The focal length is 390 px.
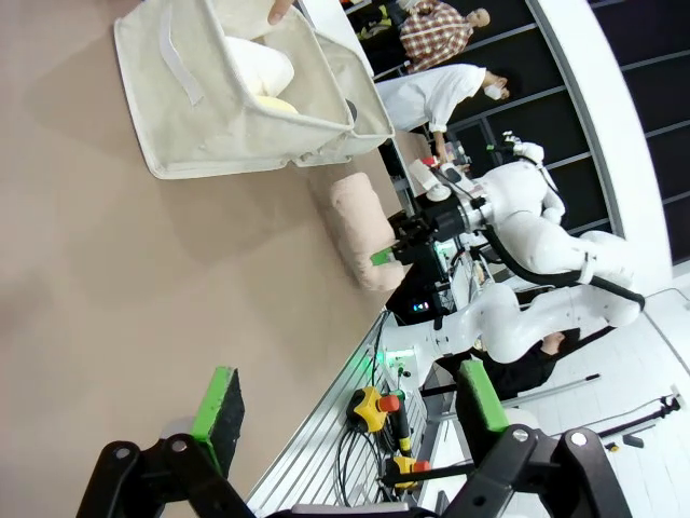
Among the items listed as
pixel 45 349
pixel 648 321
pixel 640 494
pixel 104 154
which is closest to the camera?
pixel 45 349

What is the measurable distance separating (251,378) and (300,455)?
0.330m

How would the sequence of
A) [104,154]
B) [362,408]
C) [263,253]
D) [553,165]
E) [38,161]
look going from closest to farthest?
[38,161] < [104,154] < [263,253] < [362,408] < [553,165]

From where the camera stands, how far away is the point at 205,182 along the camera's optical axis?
431 mm

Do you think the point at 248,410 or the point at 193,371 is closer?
the point at 193,371

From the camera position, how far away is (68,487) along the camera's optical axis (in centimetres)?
19.3

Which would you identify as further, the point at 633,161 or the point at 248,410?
the point at 633,161

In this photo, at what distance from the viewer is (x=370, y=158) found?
3.457 ft

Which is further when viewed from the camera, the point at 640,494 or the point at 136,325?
the point at 640,494

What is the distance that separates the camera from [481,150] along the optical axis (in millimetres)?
4283

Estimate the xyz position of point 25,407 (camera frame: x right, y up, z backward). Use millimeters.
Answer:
(-216, -96, -188)

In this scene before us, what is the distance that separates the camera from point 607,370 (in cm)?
301.0

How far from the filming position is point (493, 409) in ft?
0.364

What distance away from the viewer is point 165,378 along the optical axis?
0.308m

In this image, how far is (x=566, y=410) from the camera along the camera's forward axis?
286.1cm

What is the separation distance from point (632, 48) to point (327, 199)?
14.919 ft

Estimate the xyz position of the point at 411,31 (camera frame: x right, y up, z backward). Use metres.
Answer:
(0.591, 2.045, -2.968)

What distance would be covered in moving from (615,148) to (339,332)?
4.321 m

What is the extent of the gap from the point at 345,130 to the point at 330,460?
2.011 feet

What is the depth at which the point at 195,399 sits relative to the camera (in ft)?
1.085

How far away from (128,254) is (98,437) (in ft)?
0.526

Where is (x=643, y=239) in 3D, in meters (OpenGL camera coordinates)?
(3.402, 0.299, -3.511)

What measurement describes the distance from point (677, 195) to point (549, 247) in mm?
4432
